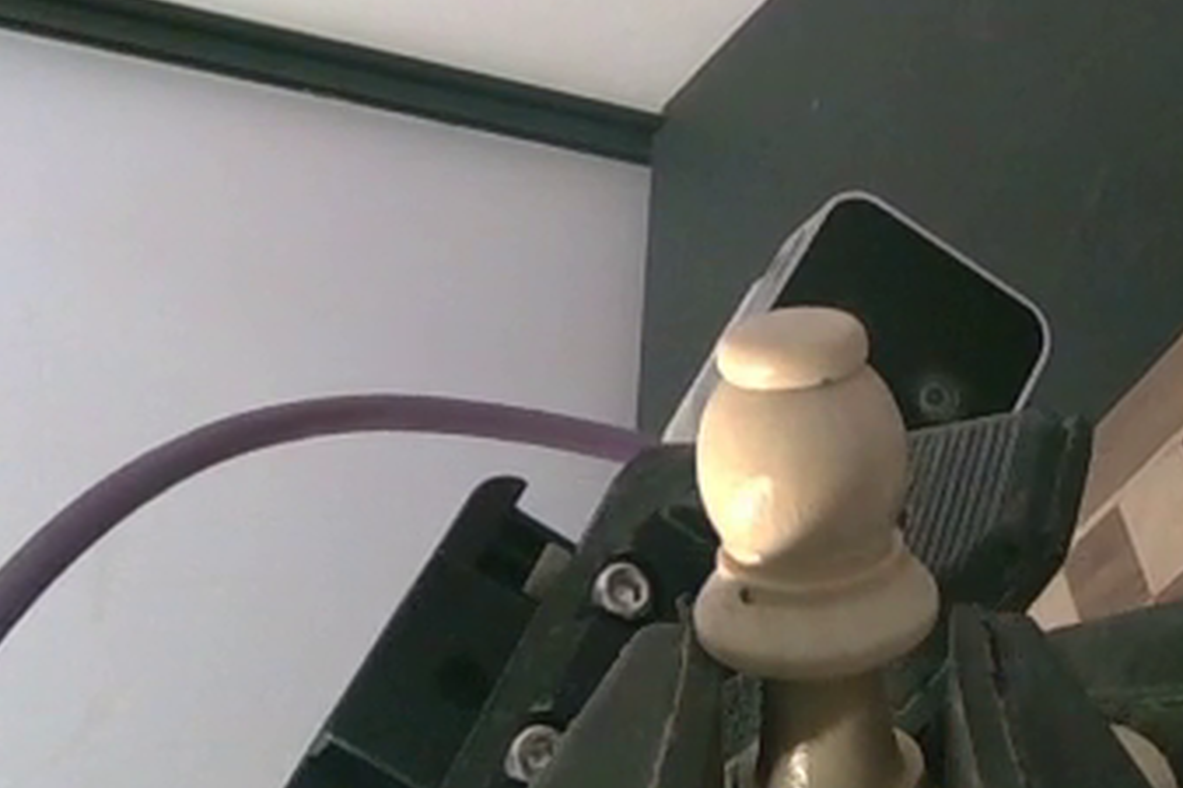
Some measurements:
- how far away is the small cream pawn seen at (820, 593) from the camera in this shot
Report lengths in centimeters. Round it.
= 8
